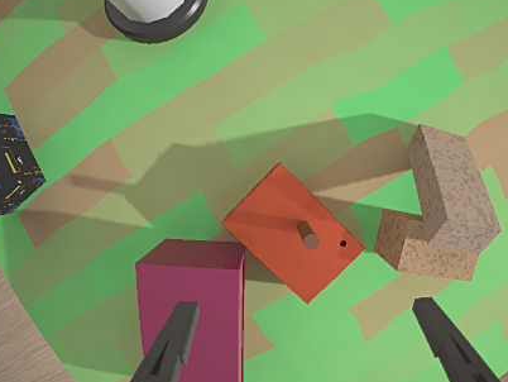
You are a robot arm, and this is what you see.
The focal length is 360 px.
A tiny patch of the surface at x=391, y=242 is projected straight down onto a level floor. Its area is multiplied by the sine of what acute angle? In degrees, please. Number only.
0
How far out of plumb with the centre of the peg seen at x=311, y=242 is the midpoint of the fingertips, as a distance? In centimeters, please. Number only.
1.6
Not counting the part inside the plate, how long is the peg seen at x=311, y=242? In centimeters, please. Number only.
4.6
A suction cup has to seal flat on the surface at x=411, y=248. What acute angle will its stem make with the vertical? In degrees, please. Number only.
1
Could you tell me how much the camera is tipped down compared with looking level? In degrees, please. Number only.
85
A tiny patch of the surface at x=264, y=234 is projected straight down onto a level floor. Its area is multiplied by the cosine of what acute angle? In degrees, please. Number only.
0
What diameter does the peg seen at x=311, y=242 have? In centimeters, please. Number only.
0.9
